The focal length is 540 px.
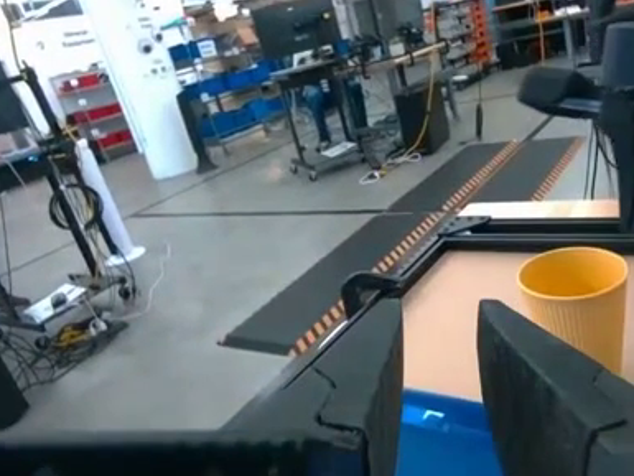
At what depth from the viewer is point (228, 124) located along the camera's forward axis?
582.2 cm

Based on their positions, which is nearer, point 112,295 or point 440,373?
point 440,373

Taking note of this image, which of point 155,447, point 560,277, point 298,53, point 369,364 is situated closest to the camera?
point 155,447

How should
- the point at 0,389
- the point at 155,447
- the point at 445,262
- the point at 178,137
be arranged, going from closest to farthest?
1. the point at 155,447
2. the point at 445,262
3. the point at 0,389
4. the point at 178,137

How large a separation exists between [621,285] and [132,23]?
5.690 meters

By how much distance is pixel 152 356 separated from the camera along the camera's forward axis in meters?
2.527

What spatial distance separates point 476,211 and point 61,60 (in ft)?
18.396

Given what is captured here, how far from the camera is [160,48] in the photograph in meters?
5.449

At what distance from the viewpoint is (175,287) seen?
3234 mm

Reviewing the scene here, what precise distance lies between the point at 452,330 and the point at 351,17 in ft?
16.571

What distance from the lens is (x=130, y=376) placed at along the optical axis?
94.80 inches

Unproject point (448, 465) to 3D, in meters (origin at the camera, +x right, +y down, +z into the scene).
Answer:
(0.100, 0.172, 0.395)

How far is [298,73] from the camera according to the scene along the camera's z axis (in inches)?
169.76

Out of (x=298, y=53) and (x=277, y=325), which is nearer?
(x=277, y=325)

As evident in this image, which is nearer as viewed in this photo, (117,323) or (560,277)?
(560,277)

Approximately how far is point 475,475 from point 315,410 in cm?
37.0

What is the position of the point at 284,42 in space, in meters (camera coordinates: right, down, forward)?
(-0.257, -1.600, 4.397)

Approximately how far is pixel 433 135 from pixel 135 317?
273.8 cm

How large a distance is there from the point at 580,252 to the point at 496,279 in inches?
8.85

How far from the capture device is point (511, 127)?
4.335 metres

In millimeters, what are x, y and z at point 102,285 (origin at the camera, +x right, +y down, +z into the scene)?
(-1243, 280, 3339)

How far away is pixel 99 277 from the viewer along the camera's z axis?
342.6 centimetres

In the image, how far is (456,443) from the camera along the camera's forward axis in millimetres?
411
